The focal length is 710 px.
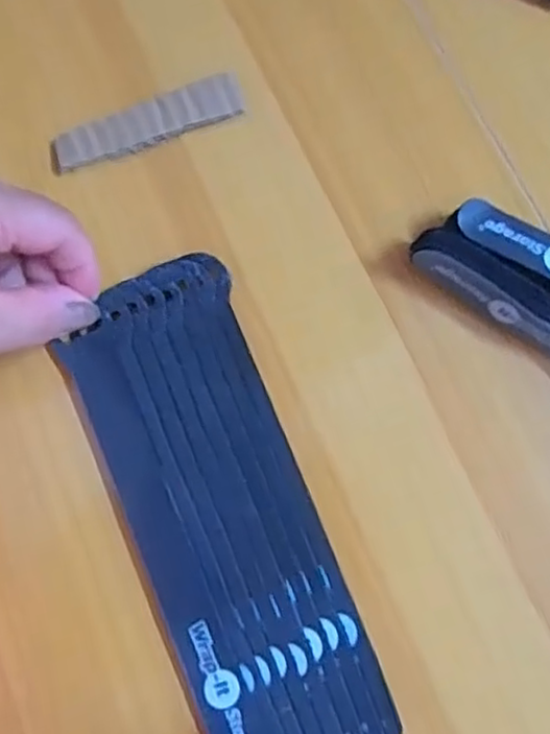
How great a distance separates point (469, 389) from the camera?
0.971ft

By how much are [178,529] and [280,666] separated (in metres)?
0.063

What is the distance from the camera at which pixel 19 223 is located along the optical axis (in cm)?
25.6

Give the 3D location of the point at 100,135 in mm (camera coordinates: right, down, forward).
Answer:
(-78, -103, 309)

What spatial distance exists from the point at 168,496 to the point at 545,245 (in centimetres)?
18.1

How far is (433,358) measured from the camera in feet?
0.978

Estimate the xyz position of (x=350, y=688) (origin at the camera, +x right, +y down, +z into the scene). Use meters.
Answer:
(0.027, 0.116, 0.271)

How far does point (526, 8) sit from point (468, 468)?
214 mm

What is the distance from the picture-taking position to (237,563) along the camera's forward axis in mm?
285

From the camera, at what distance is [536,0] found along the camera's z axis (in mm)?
317

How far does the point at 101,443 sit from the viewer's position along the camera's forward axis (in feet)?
0.974

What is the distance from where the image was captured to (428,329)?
11.78 inches

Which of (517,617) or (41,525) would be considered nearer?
(517,617)

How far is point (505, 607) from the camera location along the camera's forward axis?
11.03 inches

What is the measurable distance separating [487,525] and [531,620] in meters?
0.037

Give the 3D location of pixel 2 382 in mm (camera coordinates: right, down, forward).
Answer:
(-114, 6, 301)

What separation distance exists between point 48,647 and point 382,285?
0.662 feet

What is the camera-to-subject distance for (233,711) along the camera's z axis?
0.271m

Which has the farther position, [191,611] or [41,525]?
[41,525]
